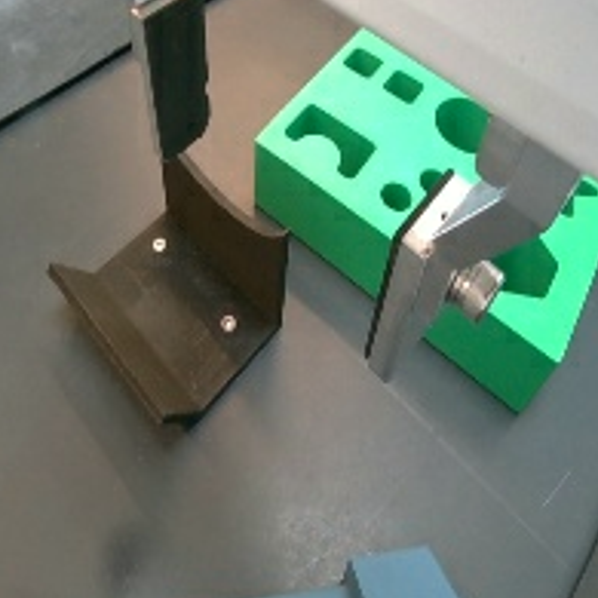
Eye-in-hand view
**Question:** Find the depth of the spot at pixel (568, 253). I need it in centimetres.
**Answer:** 33.3 cm

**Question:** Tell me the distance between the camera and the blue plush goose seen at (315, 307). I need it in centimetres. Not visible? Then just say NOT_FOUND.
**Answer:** NOT_FOUND

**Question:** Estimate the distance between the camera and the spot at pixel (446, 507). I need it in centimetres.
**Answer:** 29.5 cm

